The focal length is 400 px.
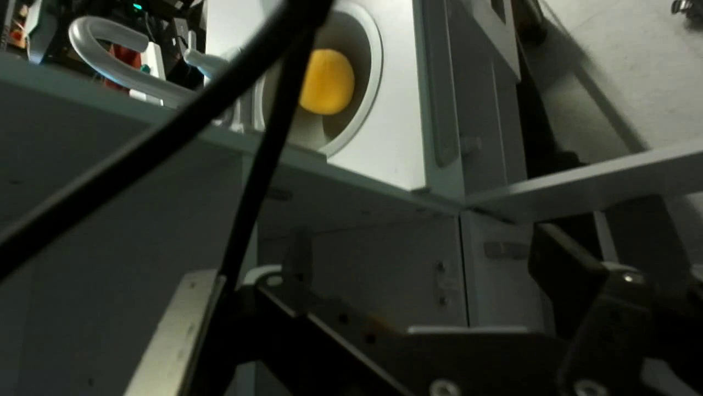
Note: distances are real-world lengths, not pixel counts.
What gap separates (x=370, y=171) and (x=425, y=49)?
11.1 centimetres

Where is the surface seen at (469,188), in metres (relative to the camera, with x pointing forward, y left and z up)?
(0.550, -0.162, 0.014)

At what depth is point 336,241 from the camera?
45.1cm

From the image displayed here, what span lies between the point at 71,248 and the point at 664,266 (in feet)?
1.71

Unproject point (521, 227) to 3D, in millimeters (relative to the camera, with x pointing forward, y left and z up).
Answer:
(467, -198, -34)

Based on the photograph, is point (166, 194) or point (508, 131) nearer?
point (166, 194)

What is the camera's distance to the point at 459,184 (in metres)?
0.35

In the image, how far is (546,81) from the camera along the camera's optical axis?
117.1 centimetres

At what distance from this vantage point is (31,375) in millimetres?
279

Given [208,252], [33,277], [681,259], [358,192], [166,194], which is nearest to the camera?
[208,252]

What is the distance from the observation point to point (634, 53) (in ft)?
3.42

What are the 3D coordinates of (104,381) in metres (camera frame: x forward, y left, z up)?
(0.222, 0.136, -0.101)

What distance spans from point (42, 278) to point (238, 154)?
0.22m

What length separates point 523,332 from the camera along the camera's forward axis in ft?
0.32

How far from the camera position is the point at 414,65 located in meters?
0.33

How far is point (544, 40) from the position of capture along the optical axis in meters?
1.19

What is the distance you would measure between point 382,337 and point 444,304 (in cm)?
30.0

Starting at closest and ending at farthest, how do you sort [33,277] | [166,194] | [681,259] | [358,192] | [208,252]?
[208,252] → [166,194] → [358,192] → [33,277] → [681,259]

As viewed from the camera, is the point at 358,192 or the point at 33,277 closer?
the point at 358,192

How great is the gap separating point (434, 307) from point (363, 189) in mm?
171

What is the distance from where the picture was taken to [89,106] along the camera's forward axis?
138 millimetres

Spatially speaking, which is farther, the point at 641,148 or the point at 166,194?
the point at 641,148

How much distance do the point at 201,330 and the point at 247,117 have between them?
1.211ft
